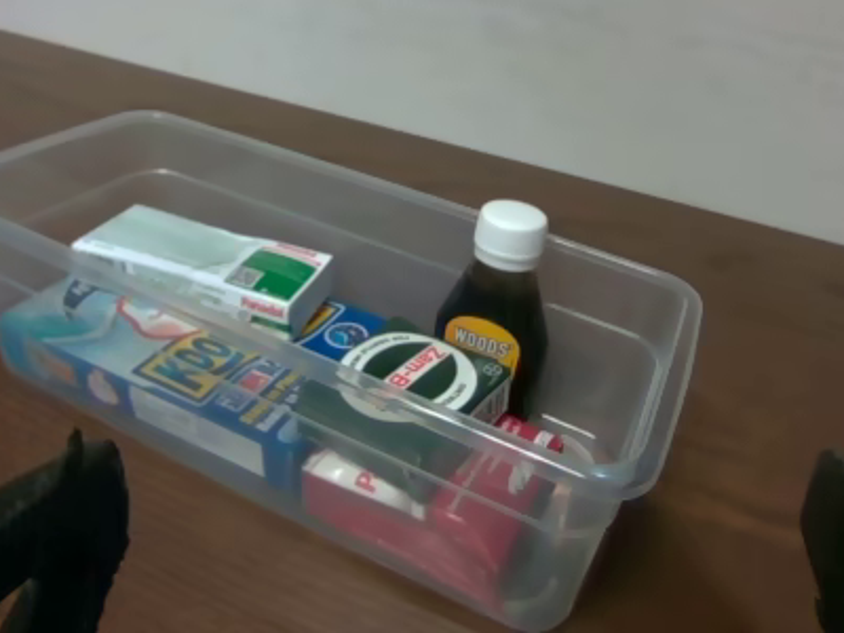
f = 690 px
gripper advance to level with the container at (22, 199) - 9.4 in
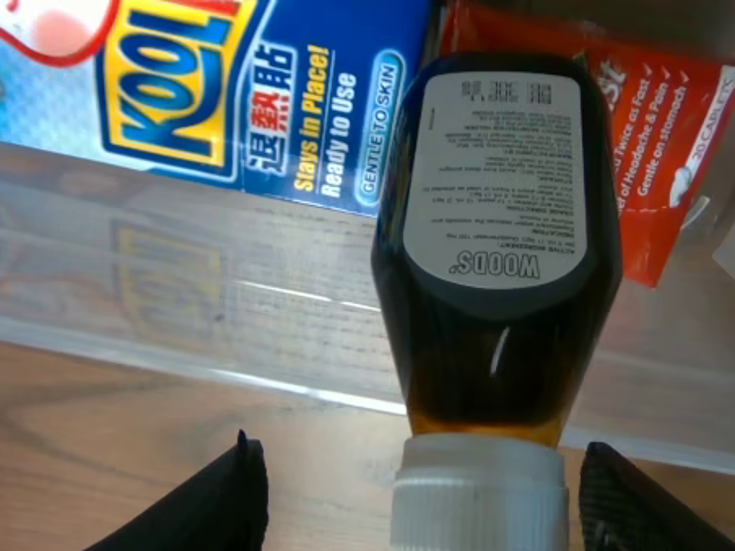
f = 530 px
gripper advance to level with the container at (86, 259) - 4.2 in
